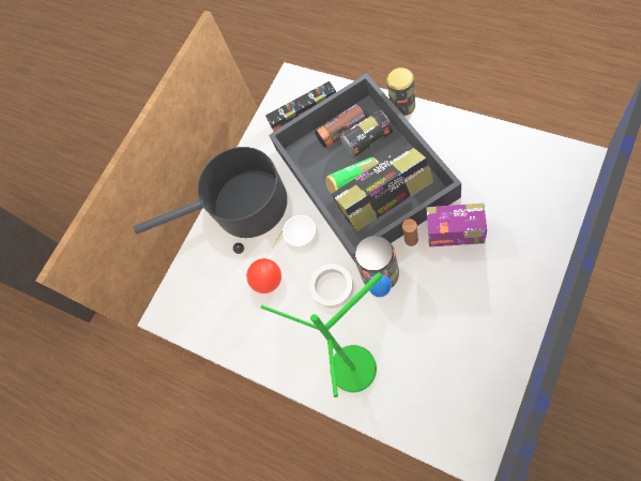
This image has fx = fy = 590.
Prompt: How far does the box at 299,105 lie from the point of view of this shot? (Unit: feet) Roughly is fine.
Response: 5 feet

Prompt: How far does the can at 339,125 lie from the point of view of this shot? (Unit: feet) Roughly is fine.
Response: 5 feet

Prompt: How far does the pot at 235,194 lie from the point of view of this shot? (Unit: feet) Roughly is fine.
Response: 5 feet

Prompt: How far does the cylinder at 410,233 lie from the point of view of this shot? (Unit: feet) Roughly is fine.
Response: 4 feet

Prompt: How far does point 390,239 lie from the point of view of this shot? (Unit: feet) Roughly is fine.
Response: 5 feet

